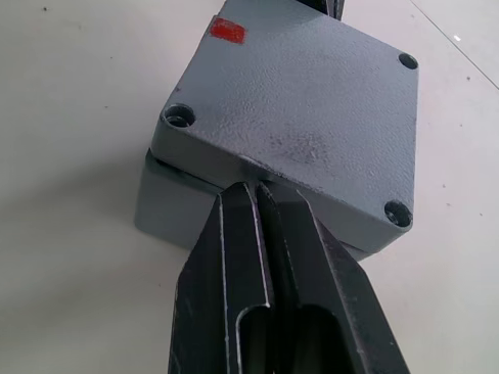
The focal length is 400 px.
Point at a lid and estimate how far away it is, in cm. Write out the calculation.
Location: (299, 112)
Edges: (190, 62), (414, 169)
Apparent span = sqrt((414 - 190)**2 + (169 - 62)**2) = 248 px
Physical span ~ 6.7 cm
Depth = focal length * physical span / apparent span = 400 * 6.7 / 248 = 10.8 cm
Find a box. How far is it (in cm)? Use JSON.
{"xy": [172, 201], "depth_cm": 11.8}
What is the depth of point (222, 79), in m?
0.106
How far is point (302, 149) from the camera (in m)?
0.100
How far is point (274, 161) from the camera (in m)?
0.096
